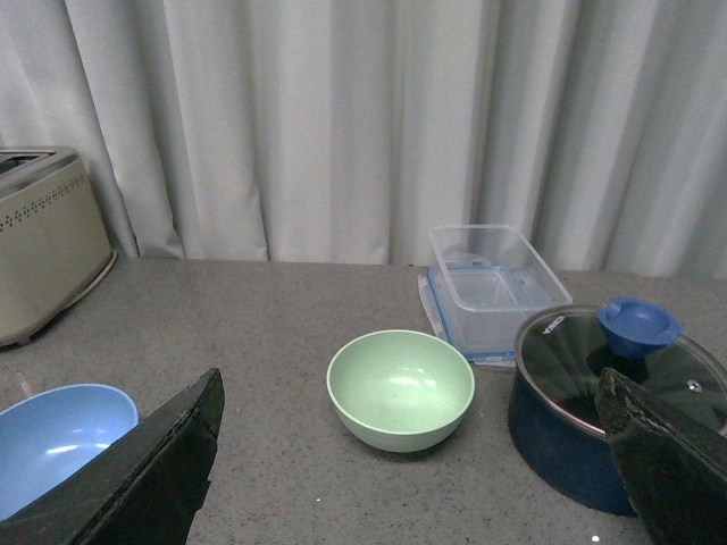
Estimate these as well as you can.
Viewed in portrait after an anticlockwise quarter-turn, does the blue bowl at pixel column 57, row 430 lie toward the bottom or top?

bottom

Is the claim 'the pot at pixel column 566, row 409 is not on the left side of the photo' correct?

yes

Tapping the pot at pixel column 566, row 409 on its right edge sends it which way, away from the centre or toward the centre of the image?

toward the centre

